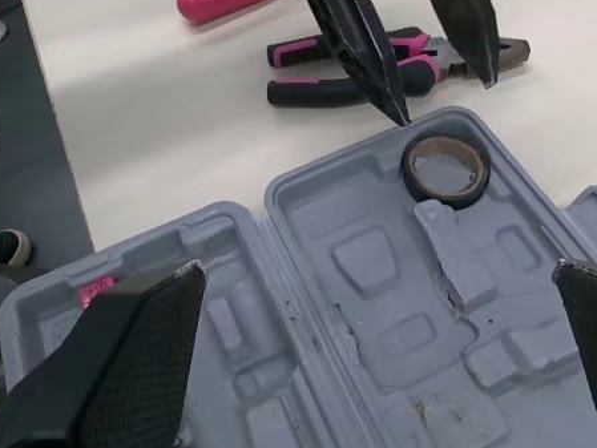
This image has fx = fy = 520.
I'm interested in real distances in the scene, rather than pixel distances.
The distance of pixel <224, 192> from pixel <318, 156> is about 5.5 cm.
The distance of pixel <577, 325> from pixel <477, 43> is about 16.4 cm.
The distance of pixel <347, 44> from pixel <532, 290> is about 13.5 cm.
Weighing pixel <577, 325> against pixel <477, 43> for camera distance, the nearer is pixel <577, 325>.
